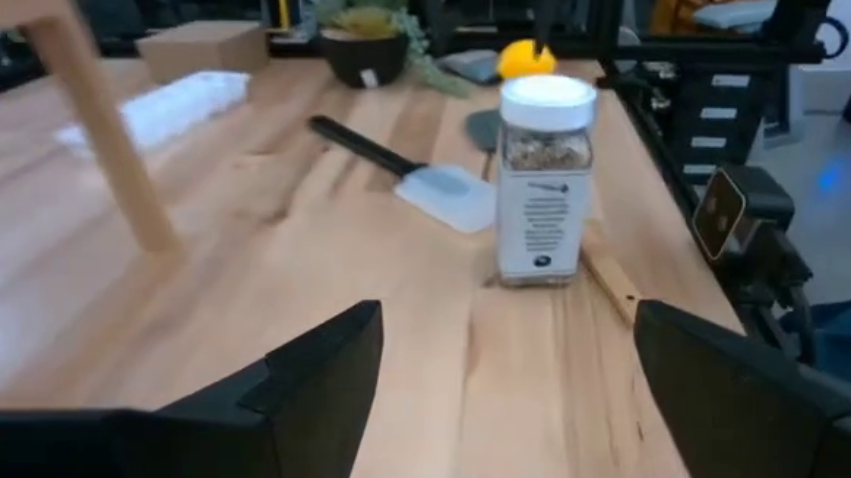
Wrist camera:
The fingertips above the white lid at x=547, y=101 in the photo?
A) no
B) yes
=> A
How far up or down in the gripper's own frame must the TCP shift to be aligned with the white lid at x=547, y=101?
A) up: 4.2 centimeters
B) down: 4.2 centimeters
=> A
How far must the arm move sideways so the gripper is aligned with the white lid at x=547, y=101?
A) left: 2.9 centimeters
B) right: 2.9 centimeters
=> B
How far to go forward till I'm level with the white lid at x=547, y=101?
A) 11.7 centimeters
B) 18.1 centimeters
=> A
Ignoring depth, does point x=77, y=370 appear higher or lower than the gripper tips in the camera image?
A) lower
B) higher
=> A
